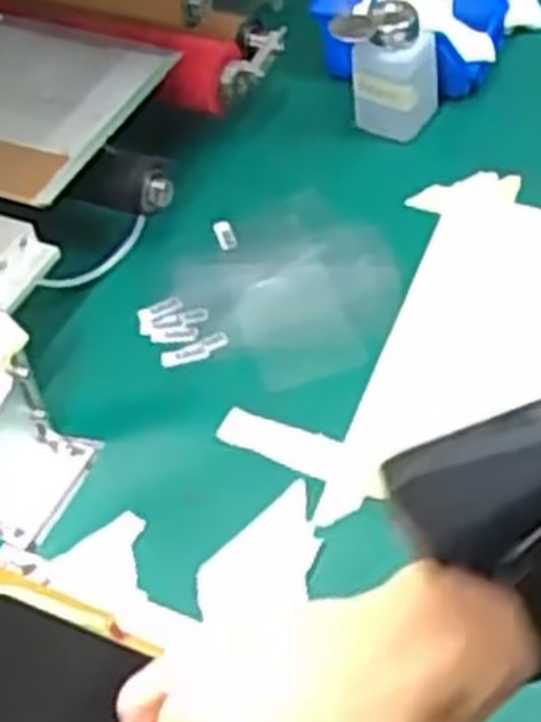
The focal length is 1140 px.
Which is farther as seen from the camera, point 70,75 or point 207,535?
point 70,75

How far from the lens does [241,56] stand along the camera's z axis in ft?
2.678

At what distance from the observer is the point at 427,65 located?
32.55 inches

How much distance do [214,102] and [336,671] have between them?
0.550 metres

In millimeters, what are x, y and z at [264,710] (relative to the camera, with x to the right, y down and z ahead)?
(-1, 102, 349)

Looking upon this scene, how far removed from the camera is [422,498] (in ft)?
1.066

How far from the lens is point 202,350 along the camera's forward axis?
744 mm

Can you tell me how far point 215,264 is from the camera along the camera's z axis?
0.783 m

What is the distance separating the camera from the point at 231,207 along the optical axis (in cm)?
81.4

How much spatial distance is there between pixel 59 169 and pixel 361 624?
0.393m

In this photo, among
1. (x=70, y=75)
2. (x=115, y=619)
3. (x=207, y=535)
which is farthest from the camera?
(x=70, y=75)

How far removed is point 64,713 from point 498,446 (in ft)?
1.772

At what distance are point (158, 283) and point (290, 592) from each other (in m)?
0.247

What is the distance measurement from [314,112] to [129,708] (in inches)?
23.18

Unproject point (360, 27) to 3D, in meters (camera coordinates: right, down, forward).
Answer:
(0.064, -0.238, 0.790)

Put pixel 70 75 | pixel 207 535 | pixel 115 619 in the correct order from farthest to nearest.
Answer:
pixel 70 75, pixel 207 535, pixel 115 619

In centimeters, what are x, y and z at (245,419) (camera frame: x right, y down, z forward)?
(-1.4, 3.4, 70.0)

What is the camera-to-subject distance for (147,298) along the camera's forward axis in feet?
2.530

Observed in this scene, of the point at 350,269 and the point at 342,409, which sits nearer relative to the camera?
the point at 342,409

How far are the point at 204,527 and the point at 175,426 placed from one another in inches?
2.97

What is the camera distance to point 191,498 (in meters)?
0.673

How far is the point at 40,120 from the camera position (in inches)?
28.03

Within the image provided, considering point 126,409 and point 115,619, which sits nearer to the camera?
point 115,619
